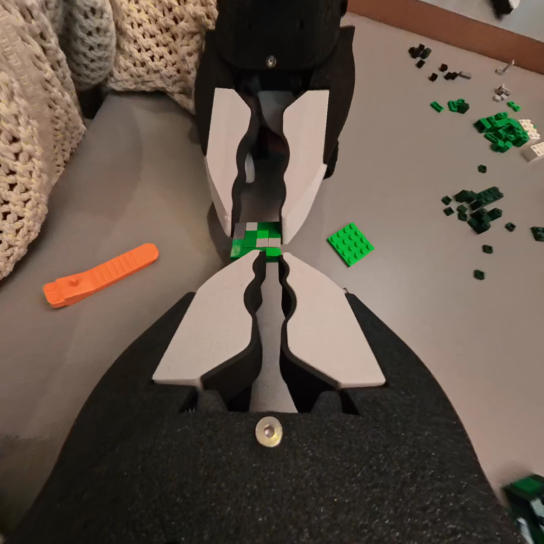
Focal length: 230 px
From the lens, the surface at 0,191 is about 0.13m away.
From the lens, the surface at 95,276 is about 0.16m away.
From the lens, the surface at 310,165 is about 0.14m away.
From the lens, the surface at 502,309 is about 0.22m away.
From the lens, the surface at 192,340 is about 0.07m away.
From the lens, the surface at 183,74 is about 0.21m away.
